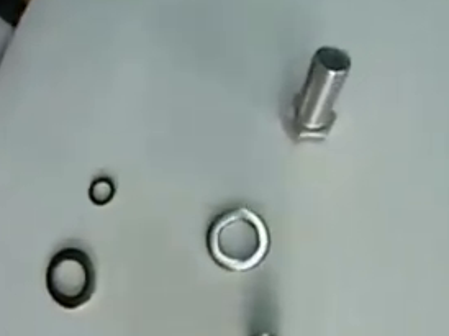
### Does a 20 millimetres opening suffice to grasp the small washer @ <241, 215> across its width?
No

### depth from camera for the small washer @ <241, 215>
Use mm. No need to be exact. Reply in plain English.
Depth: 195 millimetres.

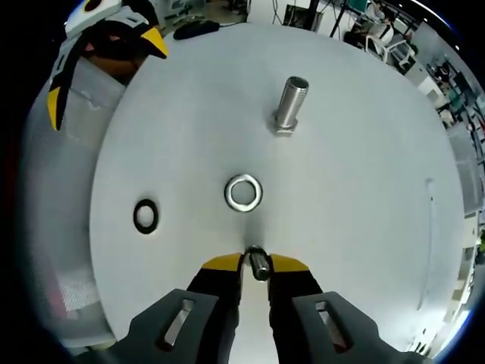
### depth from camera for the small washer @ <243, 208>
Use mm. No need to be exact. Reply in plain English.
Depth: 143 millimetres.

